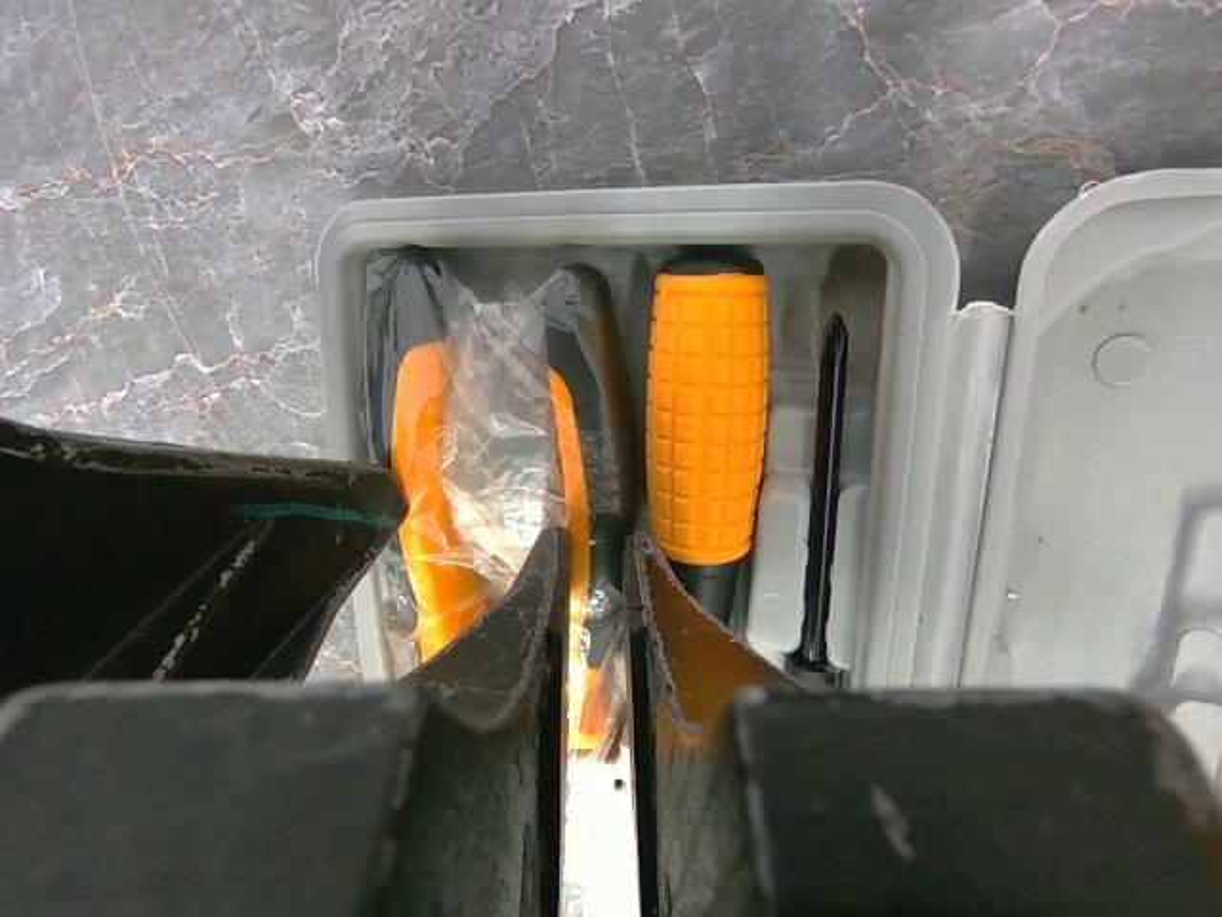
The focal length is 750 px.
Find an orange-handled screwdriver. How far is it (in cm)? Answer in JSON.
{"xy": [707, 413], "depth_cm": 13.1}
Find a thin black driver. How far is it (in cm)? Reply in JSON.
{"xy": [825, 495], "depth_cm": 13.5}
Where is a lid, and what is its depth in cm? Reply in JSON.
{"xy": [1119, 440], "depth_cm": 12.8}
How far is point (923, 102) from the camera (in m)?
0.127
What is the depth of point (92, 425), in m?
0.226
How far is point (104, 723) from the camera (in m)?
0.034
